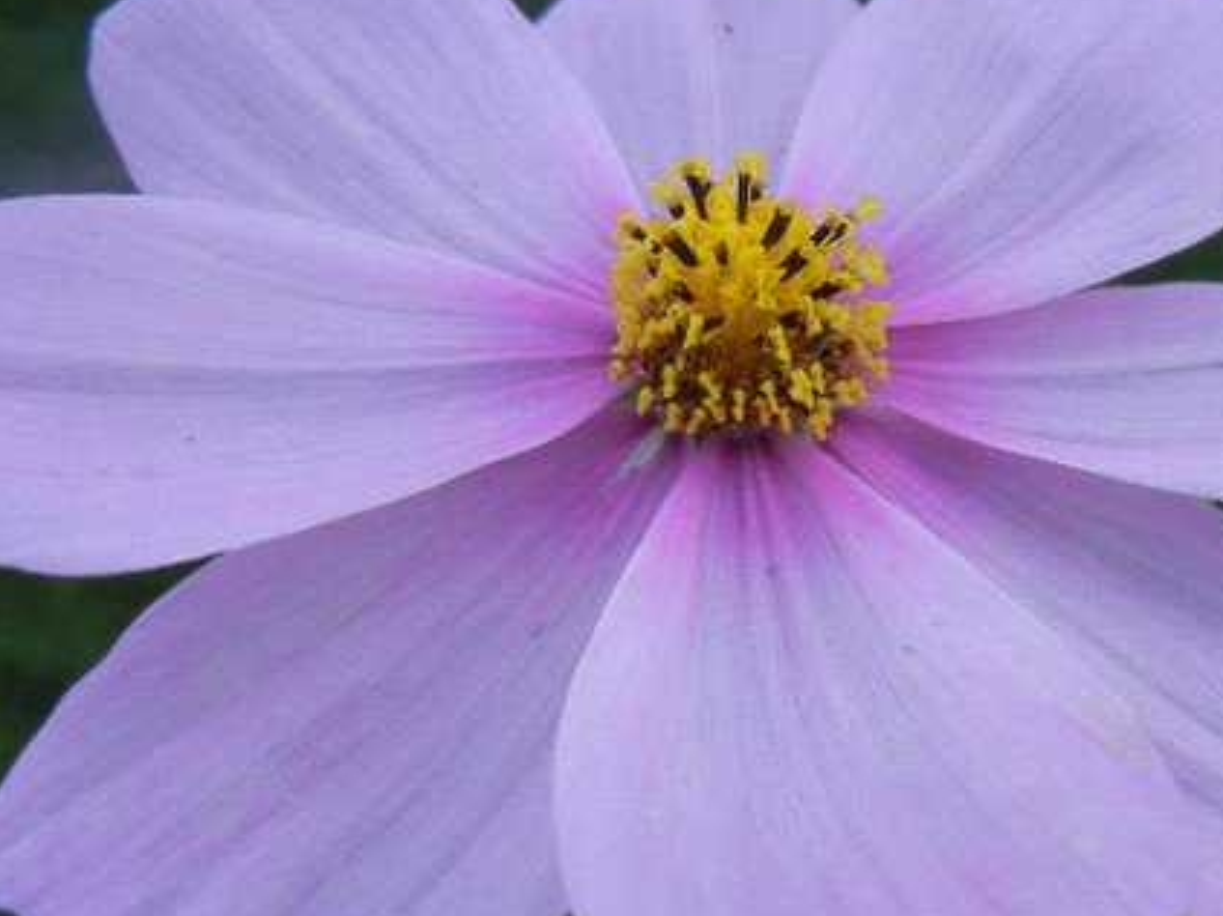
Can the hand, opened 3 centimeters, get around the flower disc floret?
Yes
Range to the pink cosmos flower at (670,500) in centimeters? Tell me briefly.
Approximately 12.1 centimeters.
